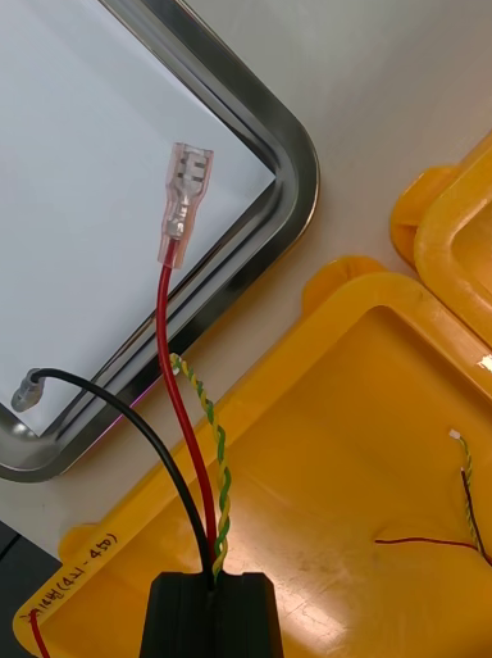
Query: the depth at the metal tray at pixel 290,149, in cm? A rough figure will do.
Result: Roughly 23 centimetres.
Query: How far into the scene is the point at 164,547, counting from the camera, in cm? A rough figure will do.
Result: Looks like 34 centimetres.
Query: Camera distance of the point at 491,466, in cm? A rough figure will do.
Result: It's about 32 centimetres away.
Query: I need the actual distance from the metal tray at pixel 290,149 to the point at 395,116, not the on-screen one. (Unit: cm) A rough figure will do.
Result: Close to 6 centimetres.
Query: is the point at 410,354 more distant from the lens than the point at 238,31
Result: Yes.
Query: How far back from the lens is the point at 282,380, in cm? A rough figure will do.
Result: That's 23 centimetres.
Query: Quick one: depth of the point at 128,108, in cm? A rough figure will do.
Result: It's 25 centimetres away.
